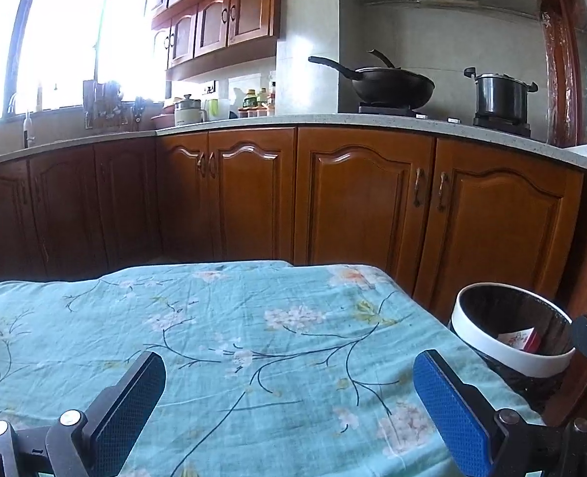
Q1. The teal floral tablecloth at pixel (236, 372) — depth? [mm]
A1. 265 mm

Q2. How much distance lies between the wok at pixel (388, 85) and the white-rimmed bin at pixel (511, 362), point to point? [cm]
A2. 93.6 cm

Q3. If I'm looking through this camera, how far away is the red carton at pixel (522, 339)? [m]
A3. 0.337 m

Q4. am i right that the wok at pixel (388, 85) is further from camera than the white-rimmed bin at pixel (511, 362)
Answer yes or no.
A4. yes

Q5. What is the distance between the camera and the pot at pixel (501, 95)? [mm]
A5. 731 mm

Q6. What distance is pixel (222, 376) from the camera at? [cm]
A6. 25.9 cm

